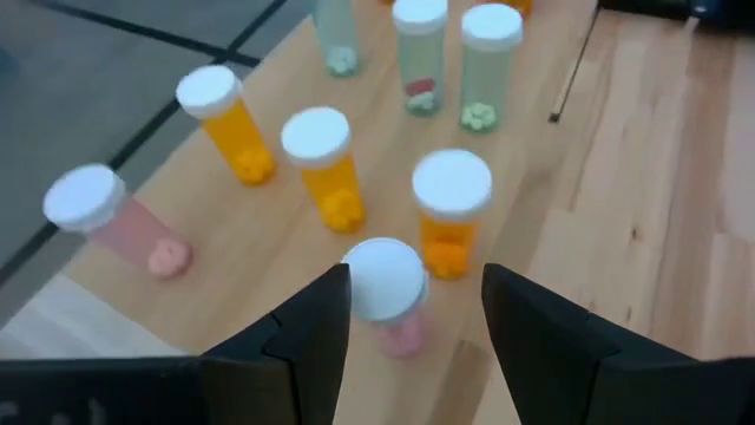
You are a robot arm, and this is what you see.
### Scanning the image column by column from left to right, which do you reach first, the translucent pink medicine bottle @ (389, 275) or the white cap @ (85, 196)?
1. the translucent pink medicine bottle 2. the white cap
2. the white cap

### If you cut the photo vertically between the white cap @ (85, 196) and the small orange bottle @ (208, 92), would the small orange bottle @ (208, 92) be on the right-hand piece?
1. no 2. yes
2. yes

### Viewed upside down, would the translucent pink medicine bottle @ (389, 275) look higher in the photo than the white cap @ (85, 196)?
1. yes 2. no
1. yes

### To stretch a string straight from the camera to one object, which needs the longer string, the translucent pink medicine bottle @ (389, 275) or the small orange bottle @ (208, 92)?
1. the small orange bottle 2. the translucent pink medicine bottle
1. the small orange bottle

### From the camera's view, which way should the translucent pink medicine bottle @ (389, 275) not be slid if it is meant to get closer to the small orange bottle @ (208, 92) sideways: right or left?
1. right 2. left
1. right

